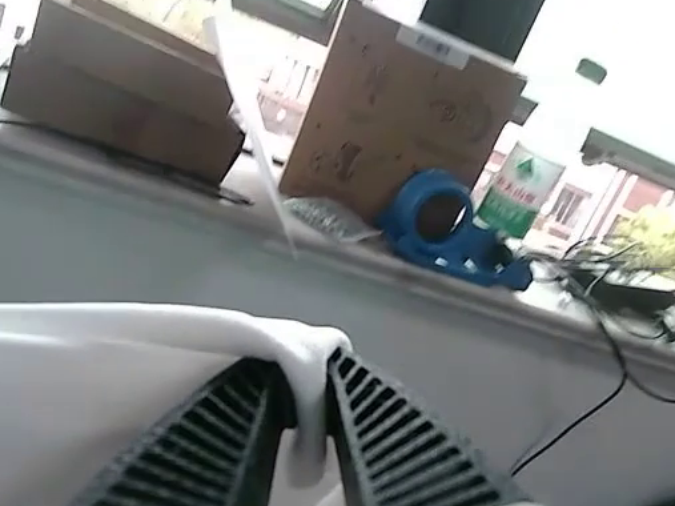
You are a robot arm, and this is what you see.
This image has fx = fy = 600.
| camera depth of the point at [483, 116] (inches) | 22 |
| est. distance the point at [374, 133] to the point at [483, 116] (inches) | 4 |
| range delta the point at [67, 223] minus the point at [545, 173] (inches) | -5 |
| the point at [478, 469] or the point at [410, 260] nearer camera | point at [478, 469] |
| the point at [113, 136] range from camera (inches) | 19 |
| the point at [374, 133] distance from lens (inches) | 22 |
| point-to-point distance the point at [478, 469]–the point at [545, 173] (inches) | 23 |
